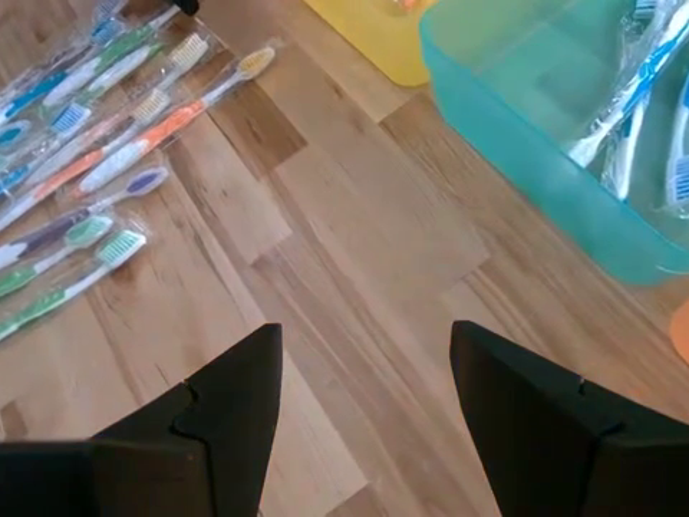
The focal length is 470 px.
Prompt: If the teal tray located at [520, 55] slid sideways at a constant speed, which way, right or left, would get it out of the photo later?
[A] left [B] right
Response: A

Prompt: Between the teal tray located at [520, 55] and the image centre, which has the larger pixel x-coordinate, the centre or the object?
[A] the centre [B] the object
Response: B

